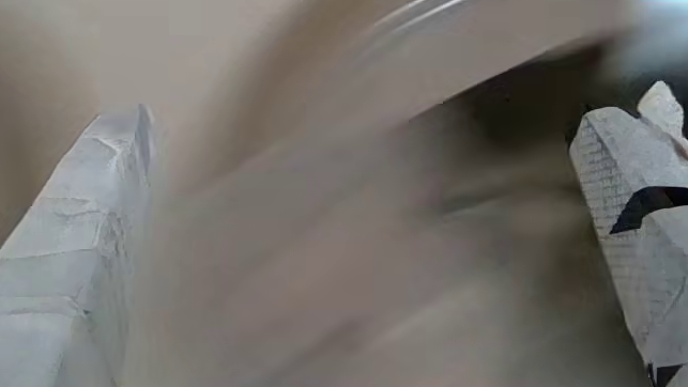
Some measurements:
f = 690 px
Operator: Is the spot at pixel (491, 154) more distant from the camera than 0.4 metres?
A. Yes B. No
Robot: B.
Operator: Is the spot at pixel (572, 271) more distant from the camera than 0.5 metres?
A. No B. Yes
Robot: A.
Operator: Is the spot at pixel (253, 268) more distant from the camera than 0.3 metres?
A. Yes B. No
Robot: B.
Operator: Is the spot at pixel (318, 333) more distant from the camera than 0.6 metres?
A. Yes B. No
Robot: B.
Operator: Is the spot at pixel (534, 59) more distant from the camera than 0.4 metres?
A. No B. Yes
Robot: A.
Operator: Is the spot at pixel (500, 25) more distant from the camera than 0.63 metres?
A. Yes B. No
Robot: B.
